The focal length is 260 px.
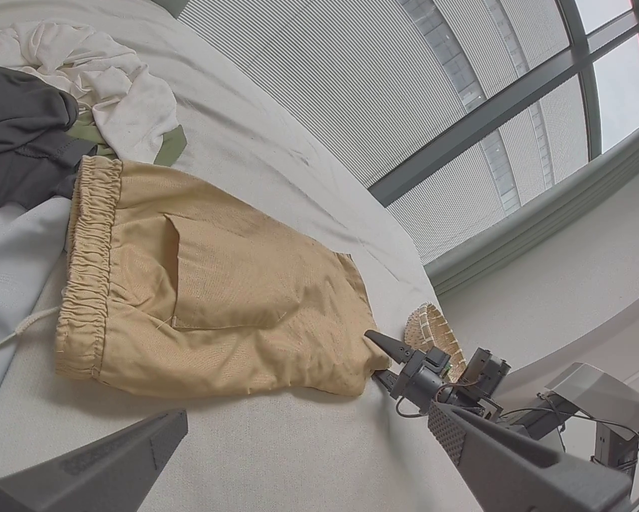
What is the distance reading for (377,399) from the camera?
14.56 inches

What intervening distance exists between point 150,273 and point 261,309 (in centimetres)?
10.8

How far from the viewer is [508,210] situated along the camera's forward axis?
1.615 meters

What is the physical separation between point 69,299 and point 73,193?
0.091 meters

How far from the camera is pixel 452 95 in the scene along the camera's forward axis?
118.7cm

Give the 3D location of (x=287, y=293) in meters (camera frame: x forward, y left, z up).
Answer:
(0.296, 0.036, -0.043)

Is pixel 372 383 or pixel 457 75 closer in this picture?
pixel 372 383

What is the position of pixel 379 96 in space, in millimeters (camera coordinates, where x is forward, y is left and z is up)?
(1173, -303, 787)

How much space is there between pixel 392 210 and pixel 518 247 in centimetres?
103.9

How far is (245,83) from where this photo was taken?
0.797m

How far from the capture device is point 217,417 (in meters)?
0.183

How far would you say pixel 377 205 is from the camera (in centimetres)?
130.7

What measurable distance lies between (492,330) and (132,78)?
7.335 ft

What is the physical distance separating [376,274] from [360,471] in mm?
478

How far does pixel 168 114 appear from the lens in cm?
30.7

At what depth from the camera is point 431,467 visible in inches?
14.61

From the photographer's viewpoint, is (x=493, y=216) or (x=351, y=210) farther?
(x=493, y=216)

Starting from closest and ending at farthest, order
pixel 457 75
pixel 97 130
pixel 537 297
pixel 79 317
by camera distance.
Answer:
pixel 79 317 → pixel 97 130 → pixel 457 75 → pixel 537 297

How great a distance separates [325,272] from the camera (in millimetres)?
412

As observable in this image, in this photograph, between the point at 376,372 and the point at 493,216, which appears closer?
the point at 376,372

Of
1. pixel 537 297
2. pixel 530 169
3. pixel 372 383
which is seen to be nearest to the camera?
pixel 372 383

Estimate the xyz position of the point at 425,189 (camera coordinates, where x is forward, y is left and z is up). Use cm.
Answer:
(146.3, -62.5, 39.7)

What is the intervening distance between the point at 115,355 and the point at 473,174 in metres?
1.747
